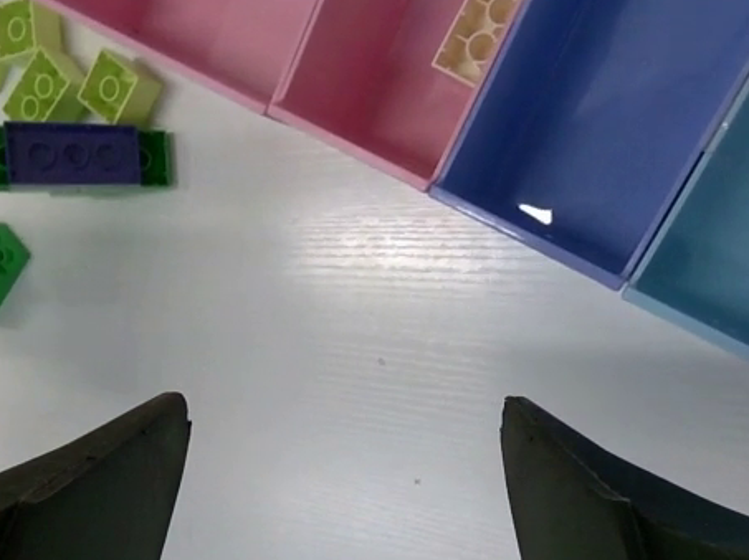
<question>To slide the pink container near (210, 5) to the horizontal centre of the photo, which way should it move, left or right?</question>
<answer>Right.</answer>
<question>To set a sponge in the same half of the image as the pink container near (210, 5), should the robot put it in the right or left half?</question>
<answer>Left.</answer>
